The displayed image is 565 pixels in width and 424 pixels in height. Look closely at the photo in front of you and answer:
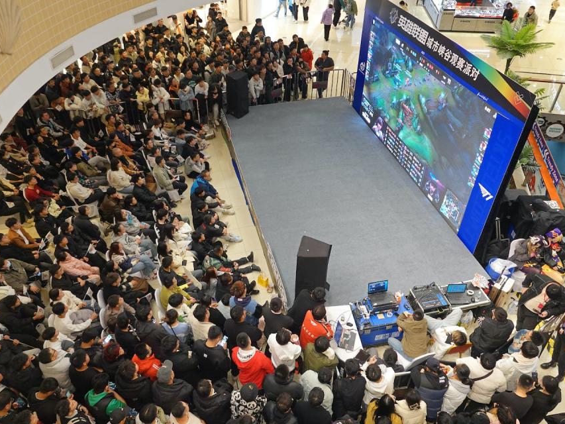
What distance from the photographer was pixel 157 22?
46.4 feet

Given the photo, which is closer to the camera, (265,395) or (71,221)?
(265,395)

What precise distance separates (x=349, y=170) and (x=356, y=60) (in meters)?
6.40

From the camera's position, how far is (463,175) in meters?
7.86

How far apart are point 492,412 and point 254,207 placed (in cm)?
532

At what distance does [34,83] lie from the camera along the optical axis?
186 inches

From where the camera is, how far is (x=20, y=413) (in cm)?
423

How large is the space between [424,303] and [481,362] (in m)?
1.53

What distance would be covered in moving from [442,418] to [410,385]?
3.99 ft

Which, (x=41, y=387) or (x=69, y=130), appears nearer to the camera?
(x=41, y=387)

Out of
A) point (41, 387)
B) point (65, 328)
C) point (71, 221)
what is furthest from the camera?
point (71, 221)

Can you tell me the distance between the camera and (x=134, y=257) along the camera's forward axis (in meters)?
6.90

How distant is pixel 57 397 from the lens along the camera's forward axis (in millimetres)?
4516

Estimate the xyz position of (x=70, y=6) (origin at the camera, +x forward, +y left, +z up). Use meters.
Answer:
(5.24, 2.38, 2.30)

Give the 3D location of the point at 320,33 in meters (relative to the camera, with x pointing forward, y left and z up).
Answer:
(16.53, -1.35, 6.27)

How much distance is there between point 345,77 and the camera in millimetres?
12816

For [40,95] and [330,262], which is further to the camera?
[40,95]

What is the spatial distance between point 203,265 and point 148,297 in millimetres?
926

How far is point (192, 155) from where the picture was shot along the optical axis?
9.41 metres

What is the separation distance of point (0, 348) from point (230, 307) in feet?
8.52

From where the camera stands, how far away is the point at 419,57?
861 cm

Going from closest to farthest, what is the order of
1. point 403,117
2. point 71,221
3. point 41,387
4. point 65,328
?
point 41,387 → point 65,328 → point 71,221 → point 403,117

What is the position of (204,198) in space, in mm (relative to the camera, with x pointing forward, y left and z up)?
(8267, 1378, 239)
